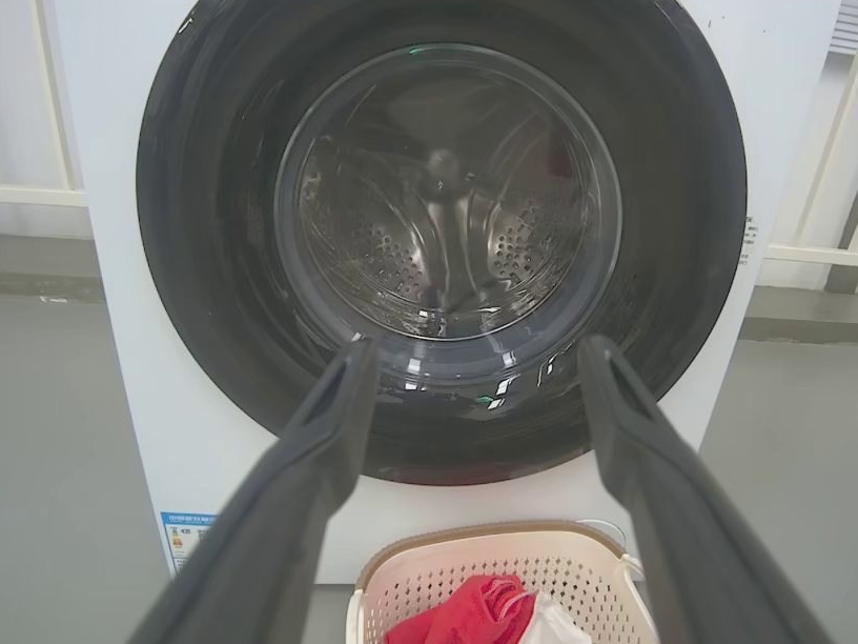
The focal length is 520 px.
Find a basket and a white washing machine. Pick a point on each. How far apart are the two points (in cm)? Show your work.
Basket: pixel (568, 563), depth ~ 54.1 cm
White washing machine: pixel (437, 108), depth ~ 40.4 cm
Gap across the image ~ 45.6 cm
Depth gap = 54.1 - 40.4 = 13.7 cm
Distance = sqrt(gap across the image**2 + depth gap**2) = sqrt(45.6**2 + 13.7**2) = 47.6 cm
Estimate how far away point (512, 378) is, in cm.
48.1
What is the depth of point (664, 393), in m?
0.46
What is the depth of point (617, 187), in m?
0.41
